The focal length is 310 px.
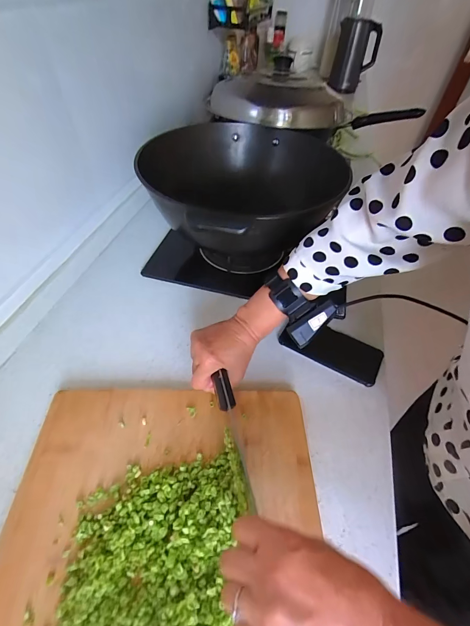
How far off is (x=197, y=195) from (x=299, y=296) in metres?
0.480

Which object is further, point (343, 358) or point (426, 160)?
point (343, 358)

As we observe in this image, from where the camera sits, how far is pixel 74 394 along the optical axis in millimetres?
439

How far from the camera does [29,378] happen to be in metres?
0.460

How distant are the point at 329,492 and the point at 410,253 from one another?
1.003ft

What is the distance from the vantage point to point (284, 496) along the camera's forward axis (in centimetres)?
35.7

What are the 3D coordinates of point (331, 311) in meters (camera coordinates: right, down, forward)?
(0.126, -0.001, 0.403)

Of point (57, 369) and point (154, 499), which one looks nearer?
point (154, 499)

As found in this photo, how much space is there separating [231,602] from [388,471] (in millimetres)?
276

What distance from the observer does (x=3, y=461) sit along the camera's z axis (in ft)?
1.285

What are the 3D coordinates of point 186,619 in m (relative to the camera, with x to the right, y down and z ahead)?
(-0.043, 0.273, 0.271)

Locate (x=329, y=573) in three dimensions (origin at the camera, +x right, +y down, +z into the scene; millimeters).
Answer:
(63, 174, 204)

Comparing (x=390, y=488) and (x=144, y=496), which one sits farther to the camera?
(x=390, y=488)

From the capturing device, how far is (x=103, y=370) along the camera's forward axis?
484 millimetres

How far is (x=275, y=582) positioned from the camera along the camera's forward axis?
0.200m

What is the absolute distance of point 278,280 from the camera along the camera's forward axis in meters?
0.398

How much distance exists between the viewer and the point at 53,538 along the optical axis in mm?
323

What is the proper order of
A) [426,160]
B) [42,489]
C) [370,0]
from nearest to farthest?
1. [426,160]
2. [42,489]
3. [370,0]

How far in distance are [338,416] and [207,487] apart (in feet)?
0.707

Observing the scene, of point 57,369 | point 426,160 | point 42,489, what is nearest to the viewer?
point 426,160

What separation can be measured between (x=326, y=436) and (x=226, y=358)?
184mm

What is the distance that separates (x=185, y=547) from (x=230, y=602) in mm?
111

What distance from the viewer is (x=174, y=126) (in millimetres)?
1766
